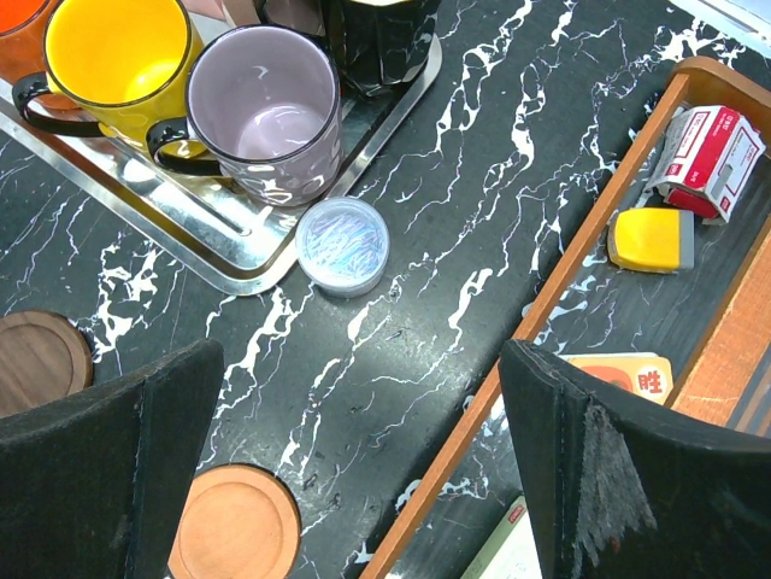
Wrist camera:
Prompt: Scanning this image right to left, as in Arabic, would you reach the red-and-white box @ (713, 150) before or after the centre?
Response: before

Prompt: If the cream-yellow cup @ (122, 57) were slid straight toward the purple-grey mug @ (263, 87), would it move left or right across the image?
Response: right

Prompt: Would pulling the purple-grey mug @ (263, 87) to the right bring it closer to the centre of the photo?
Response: yes

